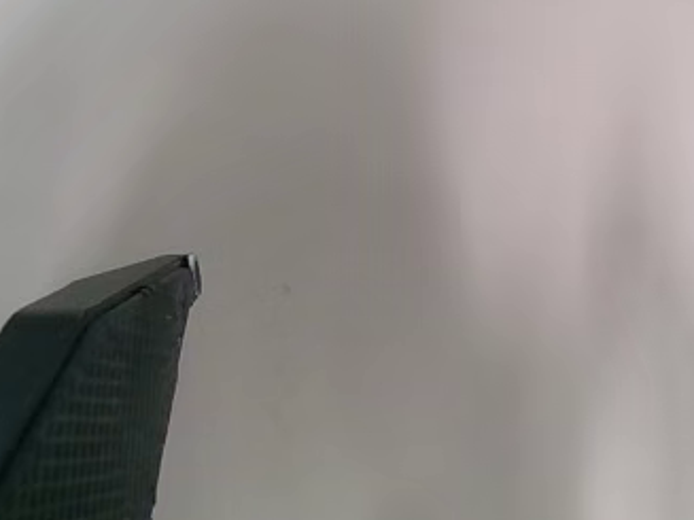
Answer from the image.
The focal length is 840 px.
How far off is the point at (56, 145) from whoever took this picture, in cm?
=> 15.5 centimetres
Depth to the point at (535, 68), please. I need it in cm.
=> 17.0 centimetres
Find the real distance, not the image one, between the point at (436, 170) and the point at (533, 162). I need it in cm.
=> 2.0 centimetres
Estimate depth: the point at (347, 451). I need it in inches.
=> 5.2 inches
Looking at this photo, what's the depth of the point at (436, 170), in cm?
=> 15.8 centimetres
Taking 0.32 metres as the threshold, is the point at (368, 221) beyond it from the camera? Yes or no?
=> no
